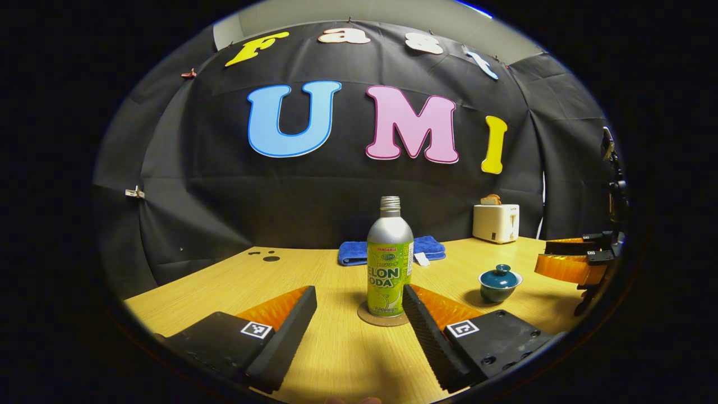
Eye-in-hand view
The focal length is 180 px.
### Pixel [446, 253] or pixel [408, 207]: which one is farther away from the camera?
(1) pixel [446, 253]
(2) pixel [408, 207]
(2) pixel [408, 207]

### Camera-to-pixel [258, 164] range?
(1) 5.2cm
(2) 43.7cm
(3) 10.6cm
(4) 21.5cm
(2) 43.7cm

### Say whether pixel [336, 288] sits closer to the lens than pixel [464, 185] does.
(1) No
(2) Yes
(2) Yes

